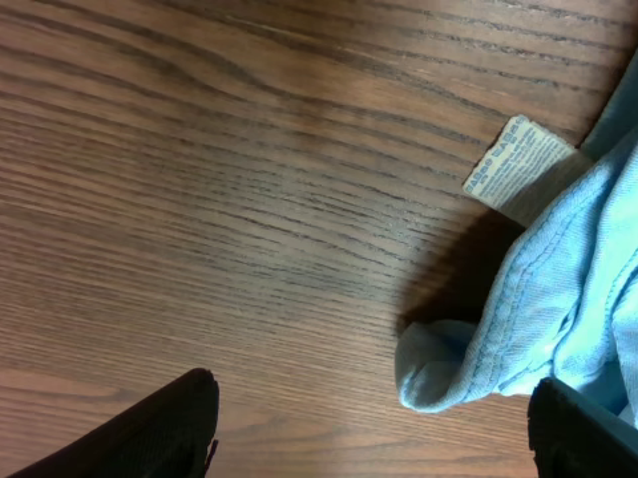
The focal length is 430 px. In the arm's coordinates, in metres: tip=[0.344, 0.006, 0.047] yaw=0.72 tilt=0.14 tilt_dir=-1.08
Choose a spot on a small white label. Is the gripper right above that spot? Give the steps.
Small white label: at (532, 165)
Going straight down, the gripper lands at: (379, 248)
Offset right in the image: about 0.043 m
Offset up in the image: about 0.031 m
Image right, in the arm's axes = (cos(yaw), sin(yaw)) = (cos(0.72), sin(0.72)) = (0.752, 0.659)
Image up, in the arm's axes = (-sin(yaw), cos(yaw)) = (-0.659, 0.752)
Move = offset right * image right + offset up * image up = 0.043 * (0.752, 0.659) + 0.031 * (-0.659, 0.752) = (0.012, 0.052) m
Target = tip + move = (0.344, 0.006) + (0.012, 0.052) = (0.356, 0.058) m
Distance to move = sqrt(0.012^2 + 0.052^2) = 0.053 m
Lined up (within 0.02 m)? 0.053 >= 0.02, so no
